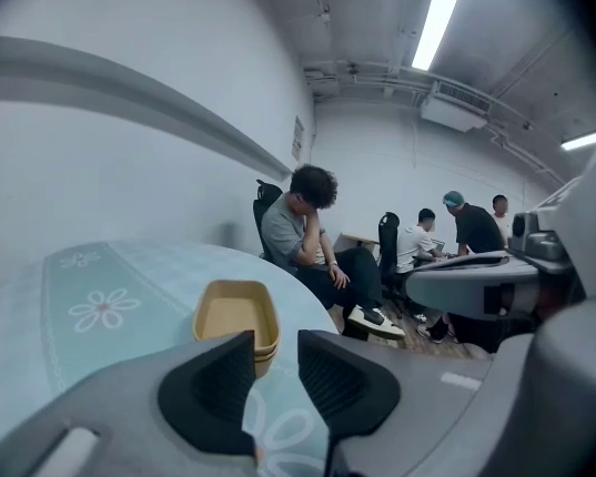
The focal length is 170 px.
point <170, 236> depth estimate = 854 millimetres
point <307, 270> z-depth = 942 millimetres
depth of point <359, 296> = 952 millimetres
